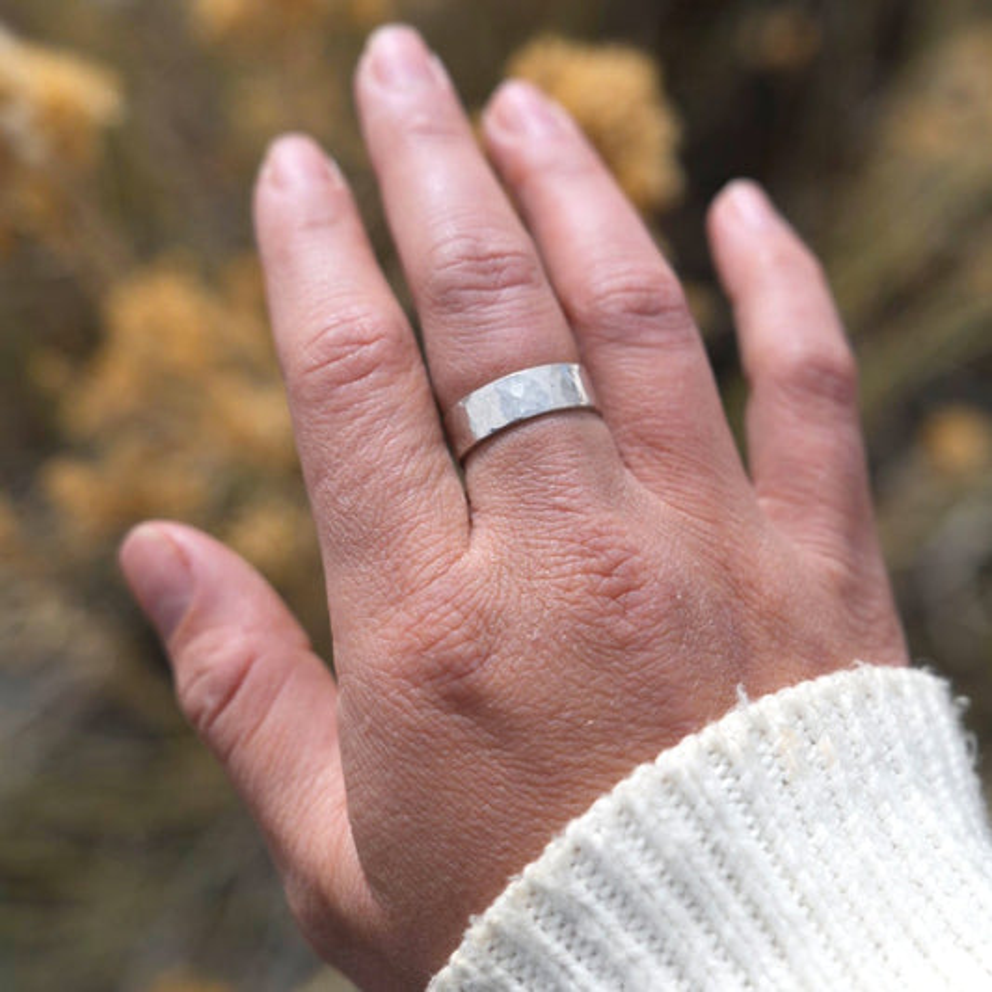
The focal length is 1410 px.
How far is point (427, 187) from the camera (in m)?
0.204
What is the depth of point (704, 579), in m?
0.189
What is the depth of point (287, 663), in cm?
20.3
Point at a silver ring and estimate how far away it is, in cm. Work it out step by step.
Pixel: (516, 402)
Edges: (447, 428), (587, 376)
Span in pixels = √((587 − 447)² + (428 − 376)²) = 149 px
True span ≈ 2.0 cm
Depth = focal length × true span ÷ span in pixels = 1410 × 2.0 ÷ 149 = 18.9 cm
